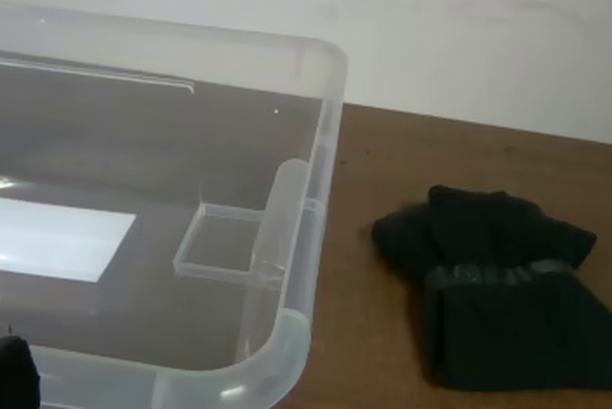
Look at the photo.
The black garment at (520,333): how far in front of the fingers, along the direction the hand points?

17.1 centimetres

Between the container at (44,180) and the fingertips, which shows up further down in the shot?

the fingertips

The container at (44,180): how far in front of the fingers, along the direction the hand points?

30.4 centimetres

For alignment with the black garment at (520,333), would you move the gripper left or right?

right

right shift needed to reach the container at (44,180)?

no

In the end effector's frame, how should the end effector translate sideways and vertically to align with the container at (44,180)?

left: 19.7 centimetres; down: 11.7 centimetres

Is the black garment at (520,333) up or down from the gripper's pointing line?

down

